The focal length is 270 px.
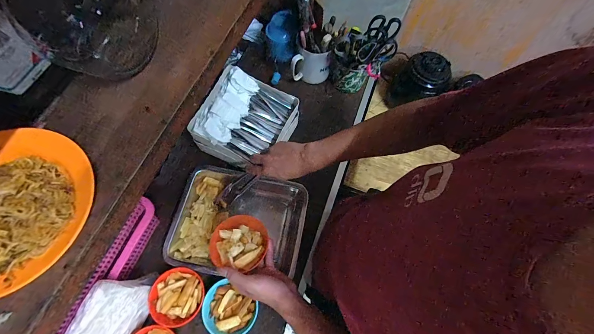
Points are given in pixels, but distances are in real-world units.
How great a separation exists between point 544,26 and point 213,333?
3.275ft

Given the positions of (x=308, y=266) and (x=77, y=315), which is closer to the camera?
(x=77, y=315)

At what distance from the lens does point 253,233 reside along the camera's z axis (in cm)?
57.9

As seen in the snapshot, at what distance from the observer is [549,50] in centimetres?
65.5

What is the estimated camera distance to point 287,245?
26.40 inches

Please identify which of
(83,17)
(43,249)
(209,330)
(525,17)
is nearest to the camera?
(43,249)

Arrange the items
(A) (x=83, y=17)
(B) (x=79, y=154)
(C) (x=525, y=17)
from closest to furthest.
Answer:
(B) (x=79, y=154), (A) (x=83, y=17), (C) (x=525, y=17)

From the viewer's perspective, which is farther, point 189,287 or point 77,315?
point 189,287

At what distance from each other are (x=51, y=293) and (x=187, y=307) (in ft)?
0.930

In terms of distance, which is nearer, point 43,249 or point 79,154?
point 43,249

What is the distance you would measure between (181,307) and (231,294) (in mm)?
103

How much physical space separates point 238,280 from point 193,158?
13.23 inches

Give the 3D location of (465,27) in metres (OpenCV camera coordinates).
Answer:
(0.432, -0.356, 0.681)

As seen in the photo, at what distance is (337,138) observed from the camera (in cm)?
49.8

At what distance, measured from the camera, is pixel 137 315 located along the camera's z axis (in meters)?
0.551

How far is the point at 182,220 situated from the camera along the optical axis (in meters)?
0.637

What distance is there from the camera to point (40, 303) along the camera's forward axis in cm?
31.5

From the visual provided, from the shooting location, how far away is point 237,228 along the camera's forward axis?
57.5 centimetres

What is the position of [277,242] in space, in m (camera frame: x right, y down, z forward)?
(-0.050, 0.191, 0.671)

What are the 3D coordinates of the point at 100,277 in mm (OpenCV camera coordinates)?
(-360, 201, 485)

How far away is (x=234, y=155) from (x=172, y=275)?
301 millimetres

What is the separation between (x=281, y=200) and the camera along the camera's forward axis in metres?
0.687

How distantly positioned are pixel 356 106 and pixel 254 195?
440 millimetres
